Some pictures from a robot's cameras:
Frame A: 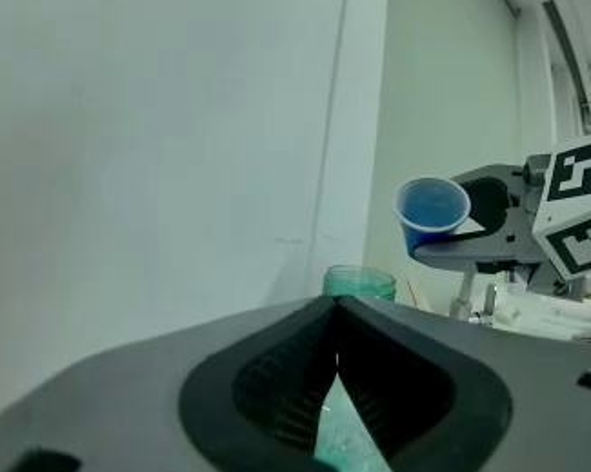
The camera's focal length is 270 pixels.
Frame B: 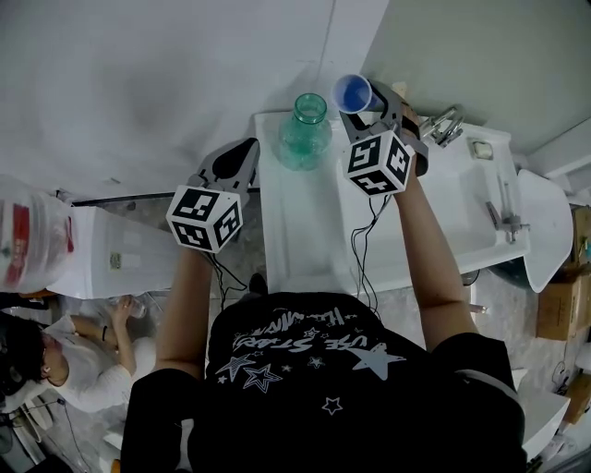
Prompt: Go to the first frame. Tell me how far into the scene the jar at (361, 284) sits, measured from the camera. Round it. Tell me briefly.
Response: Depth: 0.23 m.

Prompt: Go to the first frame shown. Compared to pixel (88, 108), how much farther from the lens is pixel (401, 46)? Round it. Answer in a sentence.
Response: I'd say 0.37 m.

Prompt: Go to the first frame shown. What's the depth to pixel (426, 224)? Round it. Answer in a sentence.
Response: The camera is 0.26 m from pixel (426, 224).

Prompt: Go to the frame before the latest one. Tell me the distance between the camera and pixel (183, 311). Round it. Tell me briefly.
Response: About 0.29 m from the camera.

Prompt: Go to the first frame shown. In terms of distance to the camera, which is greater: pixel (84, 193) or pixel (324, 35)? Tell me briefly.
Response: Looks like pixel (324, 35).

